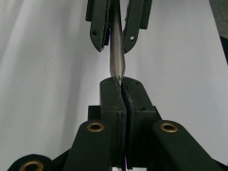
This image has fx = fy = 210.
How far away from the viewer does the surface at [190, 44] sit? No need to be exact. 23cm
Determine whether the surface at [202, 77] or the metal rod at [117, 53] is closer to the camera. The metal rod at [117, 53]
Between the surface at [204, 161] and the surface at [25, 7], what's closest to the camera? The surface at [204, 161]
